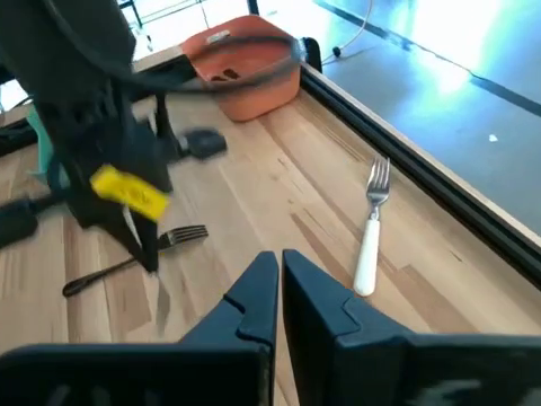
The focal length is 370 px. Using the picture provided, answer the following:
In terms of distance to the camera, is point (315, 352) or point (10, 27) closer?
point (315, 352)

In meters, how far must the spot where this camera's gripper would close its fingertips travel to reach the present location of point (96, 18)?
0.145

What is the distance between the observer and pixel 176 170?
0.509 meters

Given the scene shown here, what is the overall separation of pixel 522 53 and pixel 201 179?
223.3 centimetres

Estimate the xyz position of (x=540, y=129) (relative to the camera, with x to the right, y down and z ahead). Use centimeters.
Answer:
(115.4, -31.7, 164.4)

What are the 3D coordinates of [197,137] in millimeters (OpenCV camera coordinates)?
(-58, -52, 287)

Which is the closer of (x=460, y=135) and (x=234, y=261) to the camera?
(x=234, y=261)

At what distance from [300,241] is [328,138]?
0.569ft

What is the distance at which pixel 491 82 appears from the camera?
1907 mm

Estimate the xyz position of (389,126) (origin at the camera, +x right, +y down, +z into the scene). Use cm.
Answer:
(15.2, -9.8, 48.1)

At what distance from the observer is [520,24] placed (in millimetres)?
2228

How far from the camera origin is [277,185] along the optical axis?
458mm

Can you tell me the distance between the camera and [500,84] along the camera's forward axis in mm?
1894

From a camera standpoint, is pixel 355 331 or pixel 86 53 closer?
pixel 355 331

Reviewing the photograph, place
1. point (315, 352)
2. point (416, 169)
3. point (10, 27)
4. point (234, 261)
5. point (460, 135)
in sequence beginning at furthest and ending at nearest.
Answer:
point (460, 135) → point (416, 169) → point (234, 261) → point (10, 27) → point (315, 352)

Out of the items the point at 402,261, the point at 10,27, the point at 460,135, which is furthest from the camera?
the point at 460,135

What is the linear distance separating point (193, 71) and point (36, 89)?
1.816 feet

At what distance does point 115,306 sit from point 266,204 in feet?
0.662

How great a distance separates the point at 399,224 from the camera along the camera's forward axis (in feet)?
1.276

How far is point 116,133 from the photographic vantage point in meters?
0.215

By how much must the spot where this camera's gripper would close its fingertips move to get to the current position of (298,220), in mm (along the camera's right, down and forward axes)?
(28, 1, 306)

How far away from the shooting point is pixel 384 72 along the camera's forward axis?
214.4cm

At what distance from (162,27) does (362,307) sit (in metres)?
3.524

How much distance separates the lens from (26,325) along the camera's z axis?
375 mm

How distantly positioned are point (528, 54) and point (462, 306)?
7.351ft

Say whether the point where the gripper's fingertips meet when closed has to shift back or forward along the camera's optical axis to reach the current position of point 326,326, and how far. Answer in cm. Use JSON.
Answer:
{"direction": "back", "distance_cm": 4.6}

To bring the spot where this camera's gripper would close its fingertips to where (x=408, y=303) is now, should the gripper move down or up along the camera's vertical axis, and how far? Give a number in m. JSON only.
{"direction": "down", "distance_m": 0.070}
